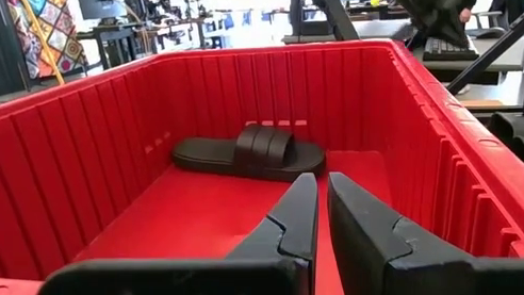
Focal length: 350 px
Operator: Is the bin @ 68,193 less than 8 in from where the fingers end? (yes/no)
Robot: No
